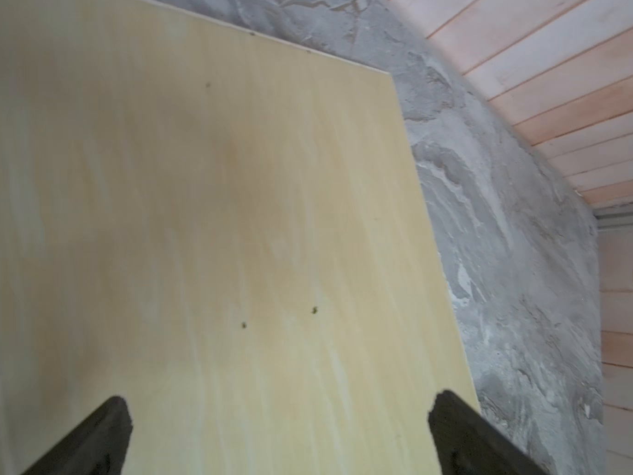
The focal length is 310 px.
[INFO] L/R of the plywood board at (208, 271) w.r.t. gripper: left
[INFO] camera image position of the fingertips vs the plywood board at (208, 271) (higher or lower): lower
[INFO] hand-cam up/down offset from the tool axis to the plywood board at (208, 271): 0.006 m up
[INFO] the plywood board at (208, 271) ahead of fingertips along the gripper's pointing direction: 0.059 m
